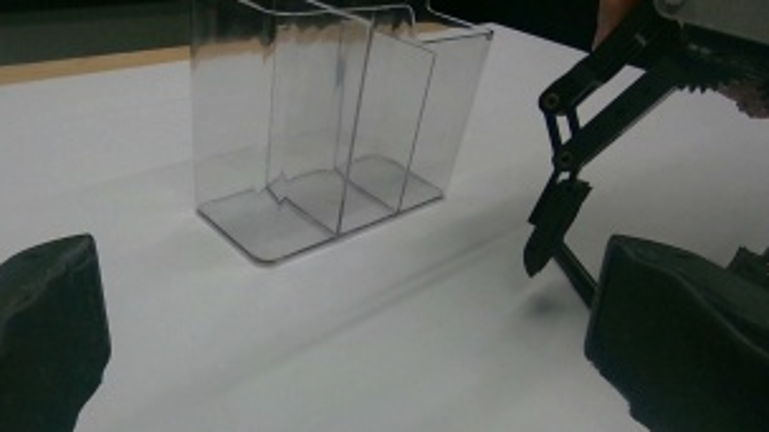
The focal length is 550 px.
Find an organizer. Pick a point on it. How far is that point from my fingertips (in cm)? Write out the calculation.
Where the fingertips would meet: pixel (335, 259), depth ≈ 10.8 cm
Organizer: pixel (335, 89), depth ≈ 20.5 cm
Ahead = object depth − fingertip depth = 20.5 − 10.8 = 9.7 cm
Right of the fingertips ≈ 0.4 cm
Down from the fingertips ≈ -6.8 cm
Total distance = √(ahead² + right² + down²) = √(9.7² + 0.4² + (-6.8)²) = 11.9 cm
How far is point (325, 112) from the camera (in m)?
0.208
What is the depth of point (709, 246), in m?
0.292
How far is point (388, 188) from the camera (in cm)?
26.1
